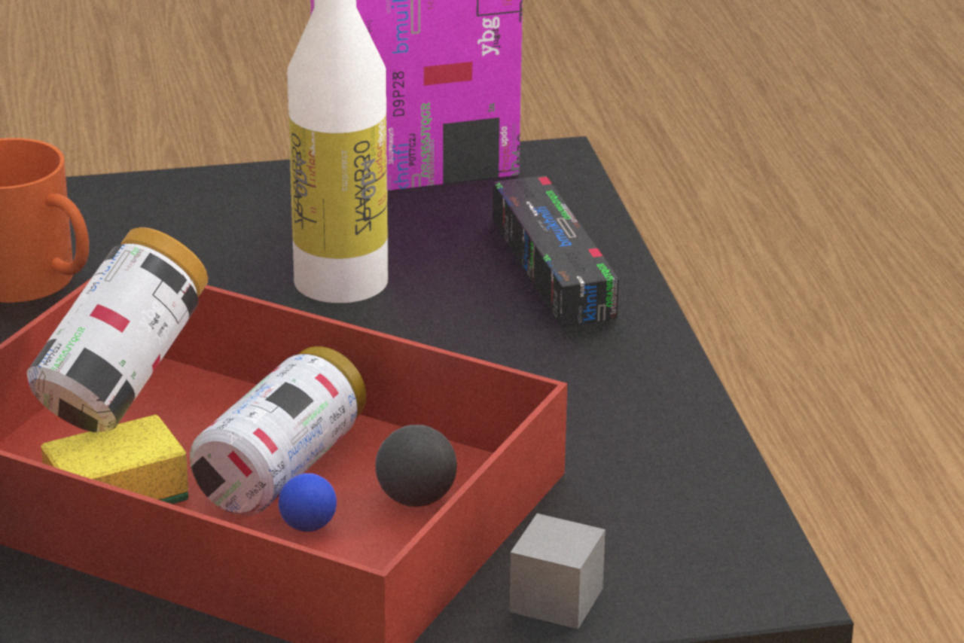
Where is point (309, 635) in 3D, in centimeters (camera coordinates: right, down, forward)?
(-11.0, 20.0, 155.4)

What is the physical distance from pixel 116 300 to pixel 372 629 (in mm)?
313

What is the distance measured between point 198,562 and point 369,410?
0.26 m

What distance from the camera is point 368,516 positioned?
66.24 inches

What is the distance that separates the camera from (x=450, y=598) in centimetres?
160.3

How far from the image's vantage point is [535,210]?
201.1cm

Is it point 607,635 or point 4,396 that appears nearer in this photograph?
point 607,635

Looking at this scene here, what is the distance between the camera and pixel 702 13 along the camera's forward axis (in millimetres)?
4565

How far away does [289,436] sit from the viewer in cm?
166.6

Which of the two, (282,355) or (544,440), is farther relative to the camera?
(282,355)

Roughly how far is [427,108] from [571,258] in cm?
23.5

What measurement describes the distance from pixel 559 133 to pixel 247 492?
2504 millimetres

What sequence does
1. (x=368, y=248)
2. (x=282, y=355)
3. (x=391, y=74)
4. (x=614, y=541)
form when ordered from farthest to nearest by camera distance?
(x=391, y=74) → (x=368, y=248) → (x=282, y=355) → (x=614, y=541)

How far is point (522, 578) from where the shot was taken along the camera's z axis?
1577 millimetres

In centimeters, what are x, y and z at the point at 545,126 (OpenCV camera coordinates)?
(10.8, -33.0, 412.7)

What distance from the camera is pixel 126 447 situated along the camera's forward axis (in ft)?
5.52

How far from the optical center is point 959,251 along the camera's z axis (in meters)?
3.75

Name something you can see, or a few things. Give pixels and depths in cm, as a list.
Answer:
- mug (36,222): 191.9 cm
- jar (118,330): 166.5 cm
